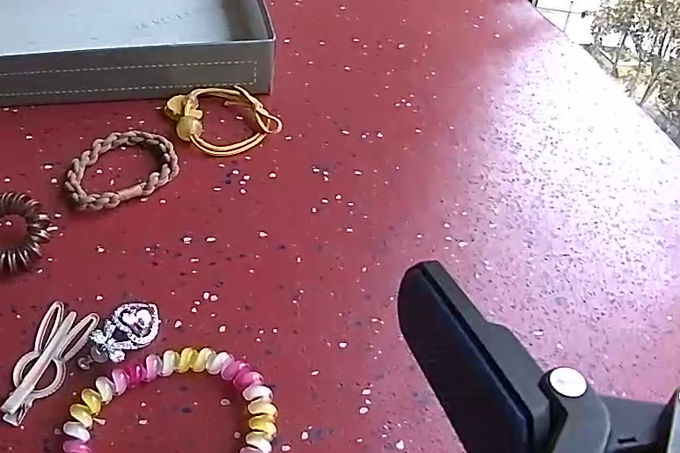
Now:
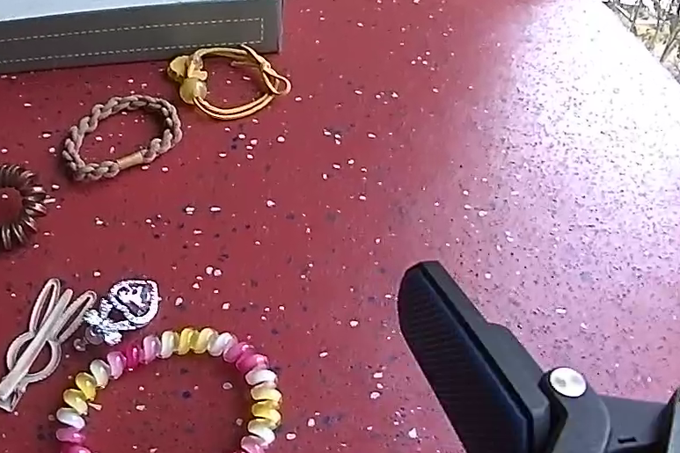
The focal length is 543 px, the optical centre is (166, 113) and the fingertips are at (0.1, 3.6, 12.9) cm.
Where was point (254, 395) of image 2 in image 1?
[250, 409]
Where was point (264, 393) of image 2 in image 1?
[260, 408]
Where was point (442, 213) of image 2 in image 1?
[423, 244]
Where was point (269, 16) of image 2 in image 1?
[262, 59]
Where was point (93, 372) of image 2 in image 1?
[99, 388]
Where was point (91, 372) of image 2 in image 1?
[97, 388]
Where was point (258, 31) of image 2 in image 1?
[251, 73]
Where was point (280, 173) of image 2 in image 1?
[271, 207]
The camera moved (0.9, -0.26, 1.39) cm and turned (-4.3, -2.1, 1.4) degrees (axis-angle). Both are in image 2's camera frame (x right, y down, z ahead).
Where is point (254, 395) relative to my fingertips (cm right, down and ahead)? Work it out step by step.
Match in image 1: (250, 409)
Lens distortion: too large to triangulate
Estimated depth ≈ 15.4 cm
Right of the camera ≈ 2.8 cm
Down from the camera ≈ 8.9 cm
From the fingertips = (right, down, depth) − fingertips = (2.8, 8.9, 15.4) − (0.1, 3.6, 12.9) = (2.7, 5.3, 2.5) cm
Would the fingertips close on that exact spot? no
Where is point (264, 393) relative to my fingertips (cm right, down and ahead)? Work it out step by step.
Match in image 1: (260, 408)
Lens distortion: too large to triangulate
Estimated depth ≈ 15.3 cm
Right of the camera ≈ 3.1 cm
Down from the camera ≈ 8.8 cm
From the fingertips = (right, down, depth) − fingertips = (3.1, 8.8, 15.3) − (0.1, 3.6, 12.9) = (3.0, 5.2, 2.4) cm
Would the fingertips close on that exact spot? no
